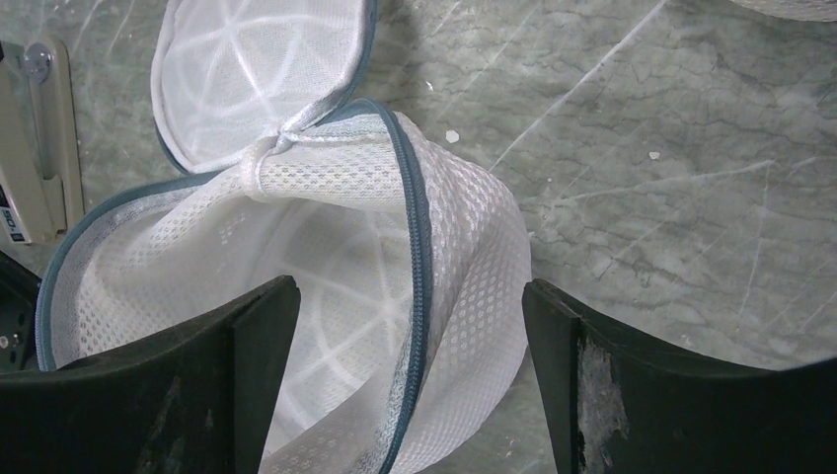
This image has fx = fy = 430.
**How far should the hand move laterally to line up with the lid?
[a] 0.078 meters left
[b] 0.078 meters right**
[a]

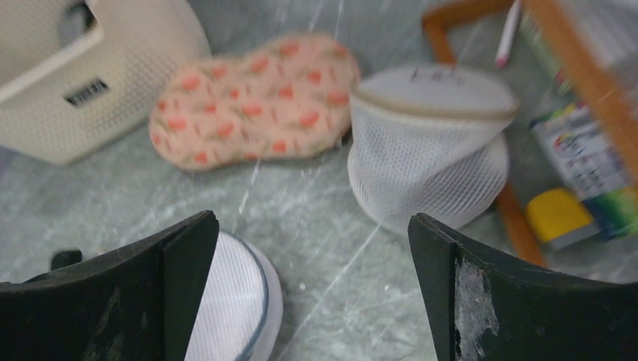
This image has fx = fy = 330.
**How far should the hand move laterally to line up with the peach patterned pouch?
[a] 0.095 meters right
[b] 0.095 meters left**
[b]

